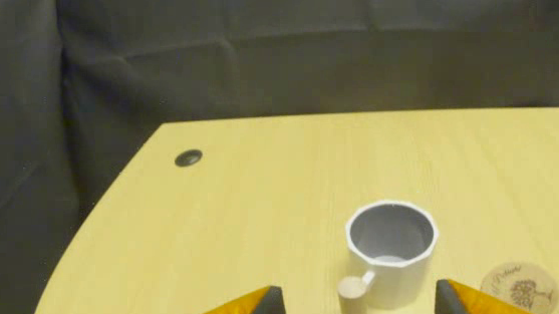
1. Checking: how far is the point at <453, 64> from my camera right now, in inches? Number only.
22.9
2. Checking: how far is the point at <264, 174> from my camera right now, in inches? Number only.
21.2
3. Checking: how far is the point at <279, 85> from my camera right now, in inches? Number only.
28.5
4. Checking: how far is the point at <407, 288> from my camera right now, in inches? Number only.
10.4
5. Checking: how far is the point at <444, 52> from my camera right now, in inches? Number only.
22.6
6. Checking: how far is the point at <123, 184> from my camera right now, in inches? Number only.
22.8
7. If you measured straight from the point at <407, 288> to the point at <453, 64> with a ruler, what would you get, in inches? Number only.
21.5
